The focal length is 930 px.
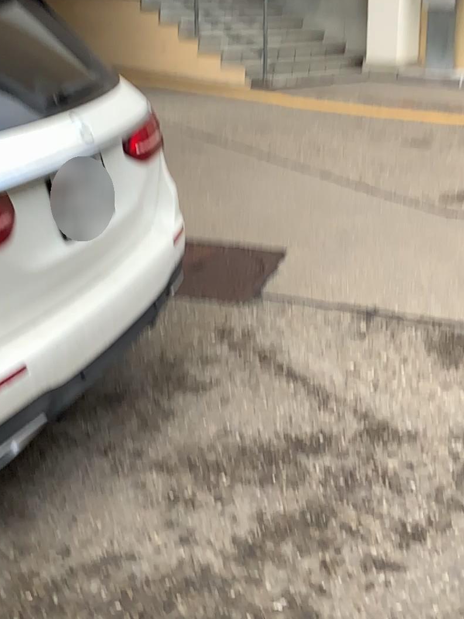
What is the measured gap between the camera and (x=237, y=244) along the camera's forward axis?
443 centimetres

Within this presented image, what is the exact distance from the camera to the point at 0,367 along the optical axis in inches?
83.2

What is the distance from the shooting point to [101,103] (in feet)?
8.50

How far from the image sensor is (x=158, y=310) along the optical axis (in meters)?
3.60

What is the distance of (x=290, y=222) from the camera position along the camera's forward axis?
4.64m

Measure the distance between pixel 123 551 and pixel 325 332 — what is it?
144cm

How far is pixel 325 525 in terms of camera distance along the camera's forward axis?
2.48 meters

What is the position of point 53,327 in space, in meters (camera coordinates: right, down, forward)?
(-0.43, 0.04, 2.32)

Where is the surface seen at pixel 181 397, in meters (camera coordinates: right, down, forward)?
(-0.17, 0.29, 3.15)

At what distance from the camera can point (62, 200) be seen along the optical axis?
7.96ft

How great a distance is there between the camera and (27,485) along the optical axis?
2.68m

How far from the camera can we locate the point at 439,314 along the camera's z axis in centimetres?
376

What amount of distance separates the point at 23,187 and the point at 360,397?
1.40 m

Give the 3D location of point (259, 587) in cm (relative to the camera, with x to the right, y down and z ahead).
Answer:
(7, 64, 227)
